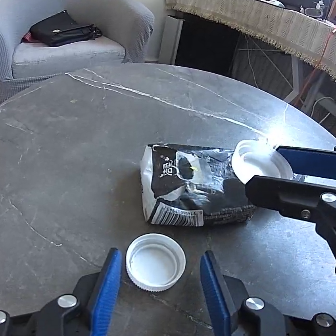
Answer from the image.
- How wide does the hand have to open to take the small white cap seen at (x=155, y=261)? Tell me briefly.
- Close to 3.2 centimeters.
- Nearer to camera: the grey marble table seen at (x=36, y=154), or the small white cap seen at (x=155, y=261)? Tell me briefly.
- The small white cap, it seems.
